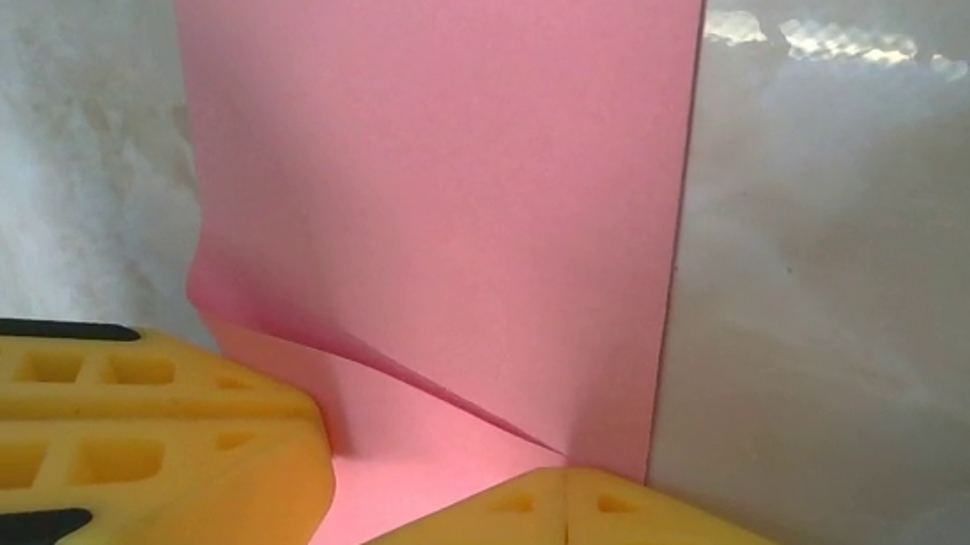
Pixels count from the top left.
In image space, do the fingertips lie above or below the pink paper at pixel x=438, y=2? below
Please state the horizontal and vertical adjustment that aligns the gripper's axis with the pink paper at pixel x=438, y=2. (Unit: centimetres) 1.6 to the left / 6.2 up
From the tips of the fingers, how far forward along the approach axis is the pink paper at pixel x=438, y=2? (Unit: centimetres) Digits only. 1.8
